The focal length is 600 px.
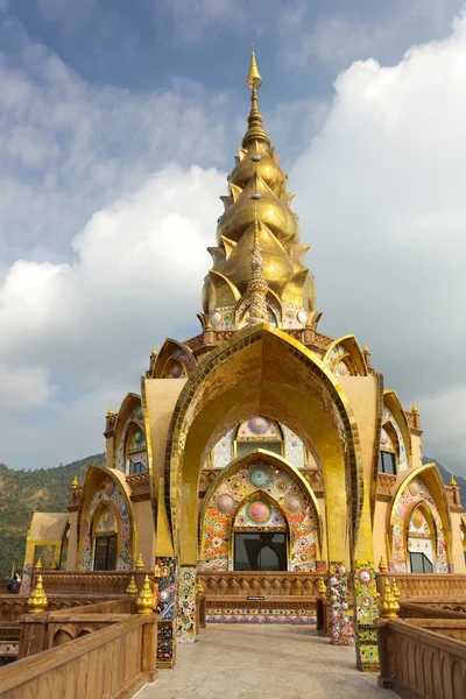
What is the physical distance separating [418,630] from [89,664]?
380 centimetres

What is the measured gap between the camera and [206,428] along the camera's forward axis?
13.3 metres

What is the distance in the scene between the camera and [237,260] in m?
29.5

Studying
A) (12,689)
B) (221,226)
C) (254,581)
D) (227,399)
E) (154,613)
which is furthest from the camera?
(221,226)

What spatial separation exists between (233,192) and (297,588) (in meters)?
22.8

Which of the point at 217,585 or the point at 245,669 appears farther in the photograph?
the point at 217,585

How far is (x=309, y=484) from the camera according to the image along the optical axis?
22.0 metres

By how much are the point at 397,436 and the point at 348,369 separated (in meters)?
3.65

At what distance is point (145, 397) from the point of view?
493 inches

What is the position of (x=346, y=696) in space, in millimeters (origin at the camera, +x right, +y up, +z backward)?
(1478, -4508, -7781)

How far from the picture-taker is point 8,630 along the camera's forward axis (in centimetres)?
1312

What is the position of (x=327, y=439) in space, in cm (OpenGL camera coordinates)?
(214, -203, -1345)

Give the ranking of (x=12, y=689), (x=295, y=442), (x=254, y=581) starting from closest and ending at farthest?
(x=12, y=689), (x=254, y=581), (x=295, y=442)

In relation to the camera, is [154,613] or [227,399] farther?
[227,399]

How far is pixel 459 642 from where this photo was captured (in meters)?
5.85

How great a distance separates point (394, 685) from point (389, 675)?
8.4 inches

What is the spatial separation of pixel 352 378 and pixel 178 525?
470cm

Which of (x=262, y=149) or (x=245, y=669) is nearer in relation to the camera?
(x=245, y=669)

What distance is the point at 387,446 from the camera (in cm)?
2581

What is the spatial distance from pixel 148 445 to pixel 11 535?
50772mm

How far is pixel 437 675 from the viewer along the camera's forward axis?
636 centimetres

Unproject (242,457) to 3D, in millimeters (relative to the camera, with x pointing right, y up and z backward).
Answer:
(358, -3901, -21656)

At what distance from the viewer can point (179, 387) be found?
1273 cm
